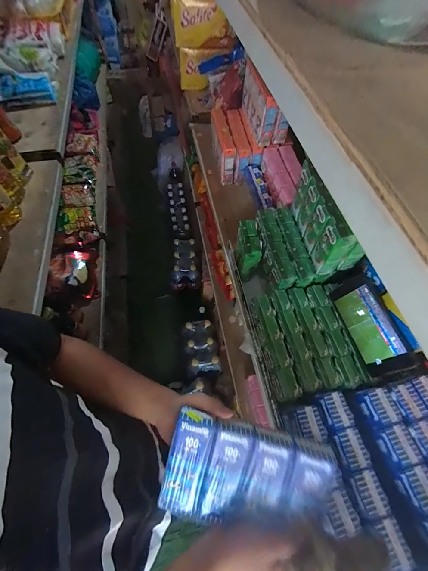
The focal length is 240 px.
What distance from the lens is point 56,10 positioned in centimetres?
117.0

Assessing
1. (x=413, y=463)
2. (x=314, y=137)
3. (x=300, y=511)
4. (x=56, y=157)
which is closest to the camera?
(x=314, y=137)

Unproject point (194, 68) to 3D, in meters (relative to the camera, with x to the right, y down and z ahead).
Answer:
(-0.080, -0.910, 1.028)

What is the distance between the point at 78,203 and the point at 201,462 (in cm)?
132.5

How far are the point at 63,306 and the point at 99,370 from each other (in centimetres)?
72.6

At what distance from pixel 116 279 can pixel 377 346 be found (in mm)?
1459

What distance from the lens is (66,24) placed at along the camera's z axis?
127.6 cm

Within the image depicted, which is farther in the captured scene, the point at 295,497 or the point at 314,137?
the point at 295,497

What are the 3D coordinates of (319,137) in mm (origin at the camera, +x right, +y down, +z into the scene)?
(86, -122, 201)

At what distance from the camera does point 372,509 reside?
1.052 feet

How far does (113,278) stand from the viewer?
156.0 centimetres

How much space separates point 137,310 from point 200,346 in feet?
1.714

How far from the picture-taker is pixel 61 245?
39.85 inches

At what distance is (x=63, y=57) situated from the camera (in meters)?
1.185

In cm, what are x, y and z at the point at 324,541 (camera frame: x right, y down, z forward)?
(12.0, 27.8, 26.4)

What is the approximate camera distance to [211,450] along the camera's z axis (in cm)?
30.8

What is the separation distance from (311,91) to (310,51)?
6.5cm

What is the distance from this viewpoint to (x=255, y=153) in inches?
27.67

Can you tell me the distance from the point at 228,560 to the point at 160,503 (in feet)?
0.327

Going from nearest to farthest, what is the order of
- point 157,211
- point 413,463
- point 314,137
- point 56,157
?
point 314,137 < point 413,463 < point 56,157 < point 157,211

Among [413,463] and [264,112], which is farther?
[264,112]

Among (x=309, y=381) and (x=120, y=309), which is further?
(x=120, y=309)

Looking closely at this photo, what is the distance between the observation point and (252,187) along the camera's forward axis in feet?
2.243
